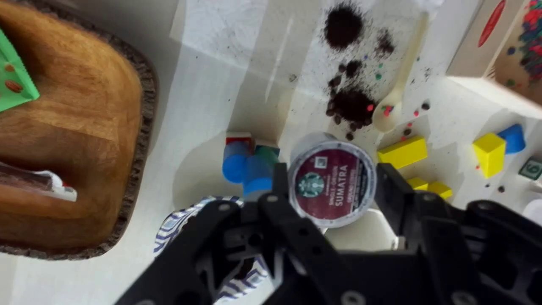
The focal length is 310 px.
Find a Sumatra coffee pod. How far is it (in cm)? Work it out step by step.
Location: (332, 172)
Opposite edges: (290, 165), (372, 201)
Apparent span = sqrt((372 - 290)^2 + (201 - 165)^2) = 90 px
Physical span: about 5.0 cm
Depth = focal length * physical span / apparent span = 310 * 5.0 / 90 = 17.2 cm
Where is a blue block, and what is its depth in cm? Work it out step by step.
Location: (510, 134)
Opposite edges: (508, 127), (518, 151)
Apparent span = sqrt((518 - 508)^2 + (151 - 127)^2) = 26 px
Physical span: about 3.6 cm
Depth = focal length * physical span / apparent span = 310 * 3.6 / 26 = 42.9 cm
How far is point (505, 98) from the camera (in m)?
0.375
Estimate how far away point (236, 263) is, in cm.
11.9
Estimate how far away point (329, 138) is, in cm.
16.9
